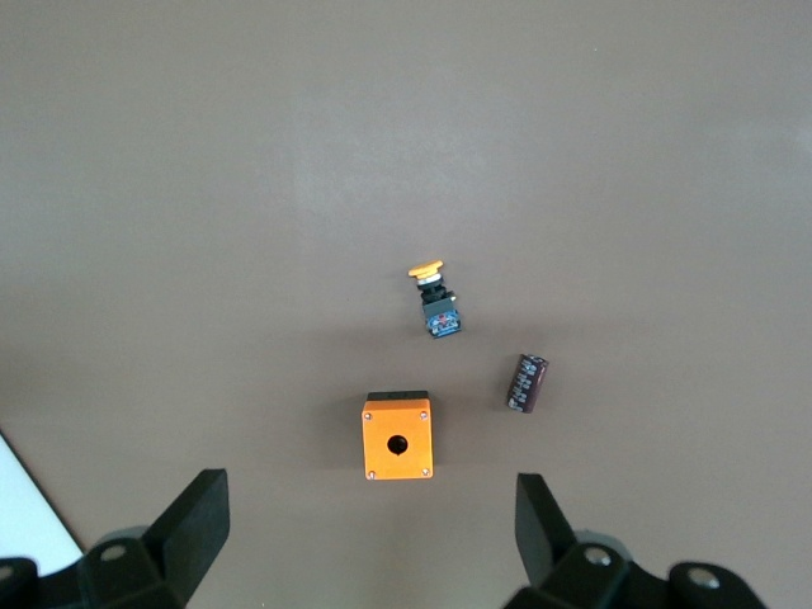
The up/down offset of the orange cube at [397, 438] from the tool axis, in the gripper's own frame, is 12.5 centimetres down.
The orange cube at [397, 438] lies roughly 37.8 centimetres from the fingertips.
